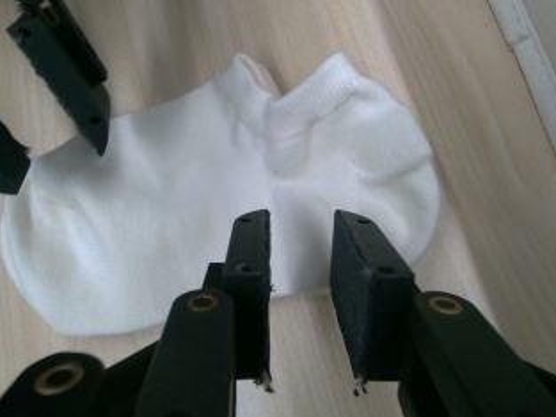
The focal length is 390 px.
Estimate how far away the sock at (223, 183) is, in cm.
15.1
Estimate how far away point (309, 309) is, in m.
0.14
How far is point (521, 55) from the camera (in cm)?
13.5
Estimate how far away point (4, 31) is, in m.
0.18
